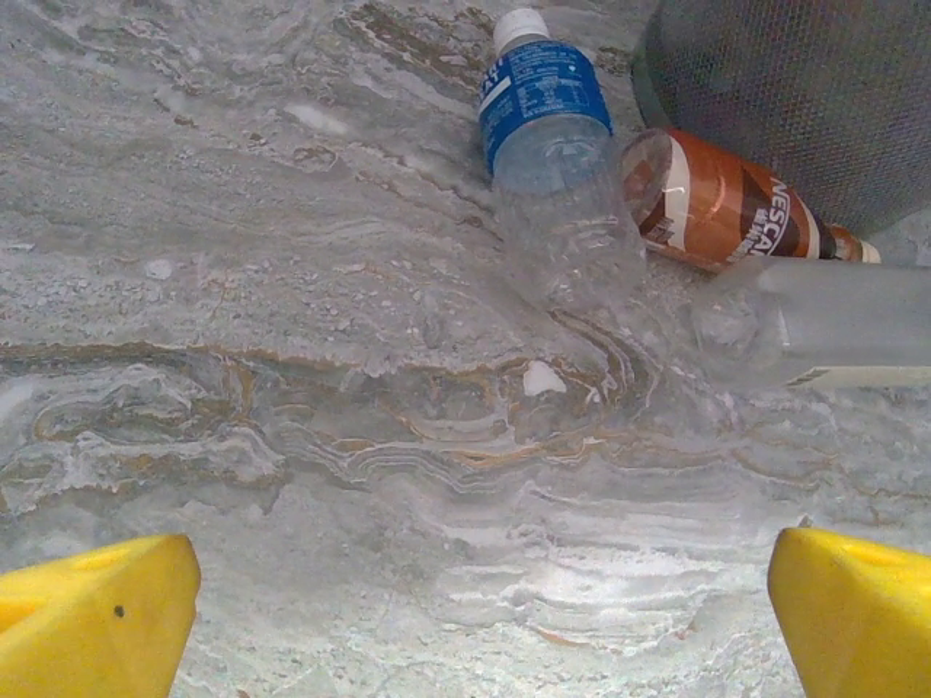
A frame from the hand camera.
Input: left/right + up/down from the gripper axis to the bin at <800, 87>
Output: The in-plane displacement from the gripper axis to the bin at <800, 87> amounts to 16.1 cm to the right and 6.8 cm up.
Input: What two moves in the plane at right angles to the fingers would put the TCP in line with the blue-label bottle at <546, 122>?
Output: The offset is 3.0 cm to the right and 5.3 cm up.
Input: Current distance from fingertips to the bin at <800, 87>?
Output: 30.1 cm in a straight line.
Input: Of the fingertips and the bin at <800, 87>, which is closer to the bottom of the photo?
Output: The fingertips are nearer the bottom of the photo than the bin at <800, 87>.
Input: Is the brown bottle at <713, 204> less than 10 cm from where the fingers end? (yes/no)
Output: no
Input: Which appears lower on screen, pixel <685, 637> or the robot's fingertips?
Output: In the photo, pixel <685, 637> appears lower than the robot's fingertips.
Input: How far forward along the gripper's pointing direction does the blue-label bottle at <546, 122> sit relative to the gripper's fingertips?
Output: About 21.1 cm, forward only.
